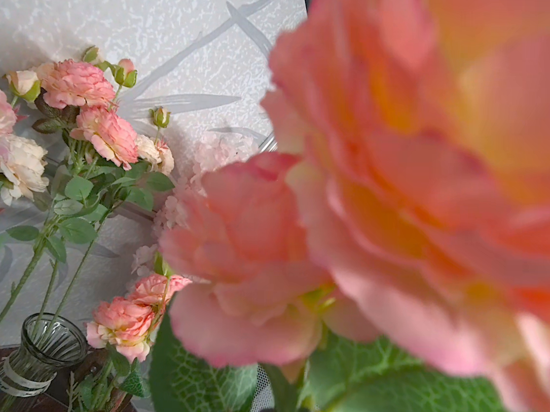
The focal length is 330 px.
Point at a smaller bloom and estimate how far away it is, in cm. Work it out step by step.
Pixel: (76, 83)
Opposite edges: (74, 61), (76, 105)
Size in the image = √((76 − 74)² + (105 − 61)²) = 44 px
True size ≈ 5.1 cm
Distance = focal length × true size ÷ size in the image = 330 × 5.1 ÷ 44 = 38.2 cm
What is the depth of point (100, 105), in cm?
39.8
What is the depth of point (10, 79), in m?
0.357
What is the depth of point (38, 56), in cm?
43.3
